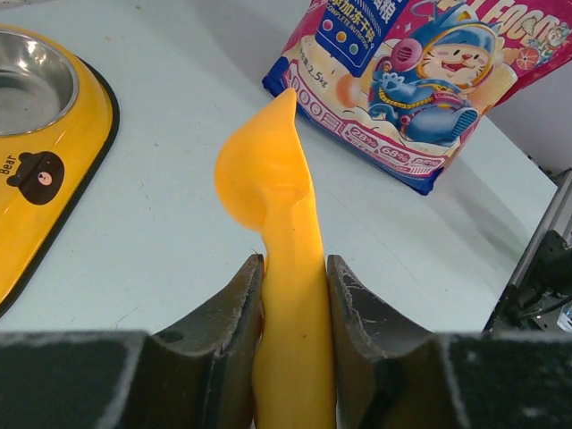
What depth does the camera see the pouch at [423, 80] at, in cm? I'd estimate 41.3 centimeters.
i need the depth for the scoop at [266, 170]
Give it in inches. 6.5 inches from the camera.
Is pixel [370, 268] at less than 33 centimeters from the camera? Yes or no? no
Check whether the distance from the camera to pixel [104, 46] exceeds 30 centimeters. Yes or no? yes
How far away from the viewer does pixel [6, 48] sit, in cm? Roughly 41.7 centimeters.
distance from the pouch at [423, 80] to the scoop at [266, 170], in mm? approx 320 millimeters
